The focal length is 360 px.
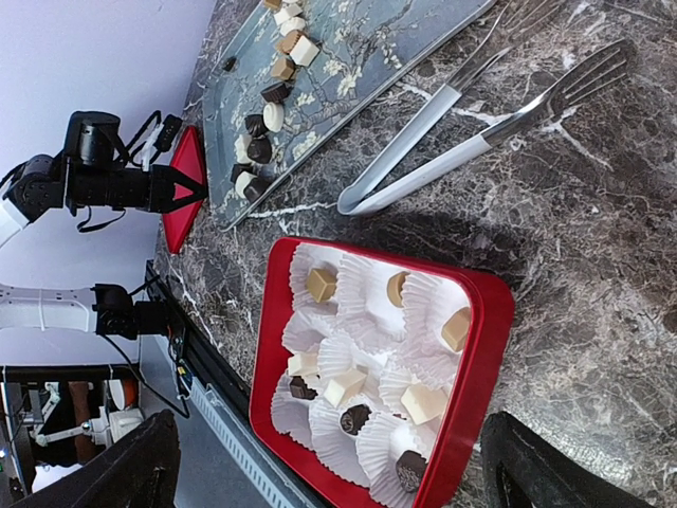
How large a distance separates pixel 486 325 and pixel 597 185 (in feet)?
0.348

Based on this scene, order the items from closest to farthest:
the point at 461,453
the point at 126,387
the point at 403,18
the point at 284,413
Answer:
the point at 461,453
the point at 403,18
the point at 284,413
the point at 126,387

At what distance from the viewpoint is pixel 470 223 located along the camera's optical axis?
229 mm

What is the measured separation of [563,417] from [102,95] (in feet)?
2.823

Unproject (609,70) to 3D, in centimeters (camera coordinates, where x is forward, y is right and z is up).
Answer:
(15.5, 17.2, 11.3)

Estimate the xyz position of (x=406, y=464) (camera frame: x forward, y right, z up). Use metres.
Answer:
(0.232, 0.058, -0.154)

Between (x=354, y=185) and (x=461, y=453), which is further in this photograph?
(x=354, y=185)

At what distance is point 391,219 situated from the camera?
279mm

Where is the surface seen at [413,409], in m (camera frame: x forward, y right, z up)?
(0.222, 0.056, -0.103)

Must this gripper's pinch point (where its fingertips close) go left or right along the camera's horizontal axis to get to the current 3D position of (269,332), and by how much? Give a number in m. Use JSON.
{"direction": "left", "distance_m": 0.052}

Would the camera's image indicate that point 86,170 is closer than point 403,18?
No

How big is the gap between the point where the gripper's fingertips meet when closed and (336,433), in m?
0.216

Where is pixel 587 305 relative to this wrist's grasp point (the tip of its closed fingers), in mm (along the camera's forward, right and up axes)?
(75, 147, 23)

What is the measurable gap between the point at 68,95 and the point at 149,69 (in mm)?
187

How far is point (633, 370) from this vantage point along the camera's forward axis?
0.144 meters

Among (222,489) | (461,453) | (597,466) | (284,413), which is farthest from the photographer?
(222,489)

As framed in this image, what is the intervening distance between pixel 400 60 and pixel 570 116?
151mm

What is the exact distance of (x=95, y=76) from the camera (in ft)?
1.904

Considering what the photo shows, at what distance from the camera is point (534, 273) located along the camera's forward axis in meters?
0.195

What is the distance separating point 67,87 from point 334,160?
2.067 ft

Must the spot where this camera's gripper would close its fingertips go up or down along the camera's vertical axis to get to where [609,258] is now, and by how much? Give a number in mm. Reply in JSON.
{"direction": "up", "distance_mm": 50}

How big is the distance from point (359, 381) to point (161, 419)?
0.681ft

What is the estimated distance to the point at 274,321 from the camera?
1.026 feet

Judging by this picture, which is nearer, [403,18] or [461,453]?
[461,453]

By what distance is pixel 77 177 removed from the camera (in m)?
0.379

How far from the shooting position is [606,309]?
160 millimetres

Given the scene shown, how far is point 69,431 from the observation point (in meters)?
1.039
